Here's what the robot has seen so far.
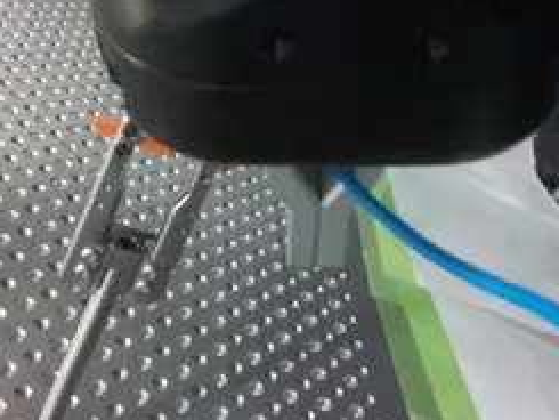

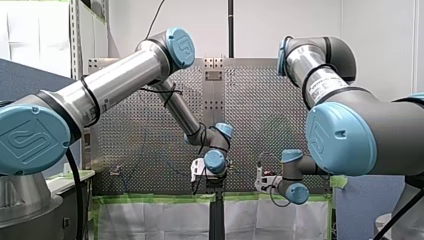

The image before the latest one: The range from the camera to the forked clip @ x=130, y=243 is 0.21 m.
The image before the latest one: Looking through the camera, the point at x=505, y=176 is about 0.78 m away.
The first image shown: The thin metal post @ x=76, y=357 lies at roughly 0.24 m from the camera.
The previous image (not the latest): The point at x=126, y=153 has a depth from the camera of 0.19 m.
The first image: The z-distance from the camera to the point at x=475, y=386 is 0.44 m.
